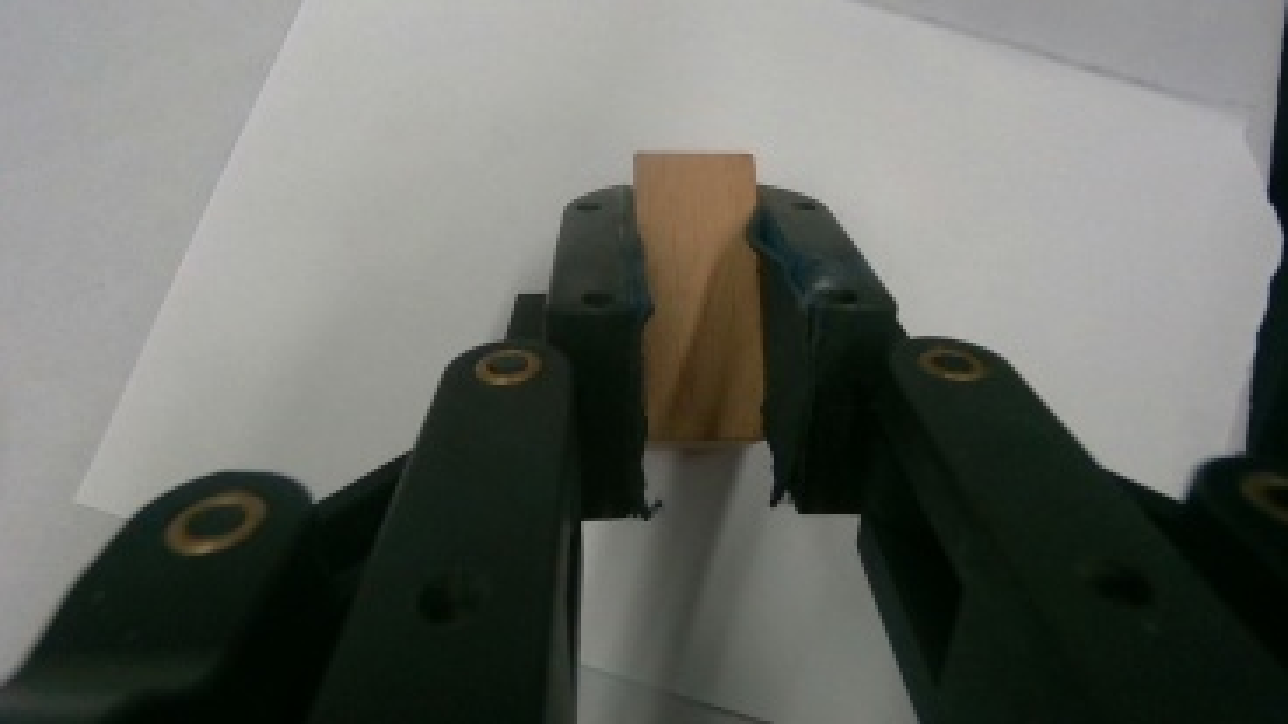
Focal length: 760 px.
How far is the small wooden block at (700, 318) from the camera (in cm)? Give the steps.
True size ≈ 3.7 cm
Endpoints: (693, 156), (706, 443)
Apparent size = √((706 − 693)² + (443 − 156)²) = 287 px
Distance from the camera = focal length × true size / apparent size = 760 × 3.7 / 287 = 9.8 cm
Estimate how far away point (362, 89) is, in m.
0.12
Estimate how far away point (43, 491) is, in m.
0.10
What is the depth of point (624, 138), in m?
0.12
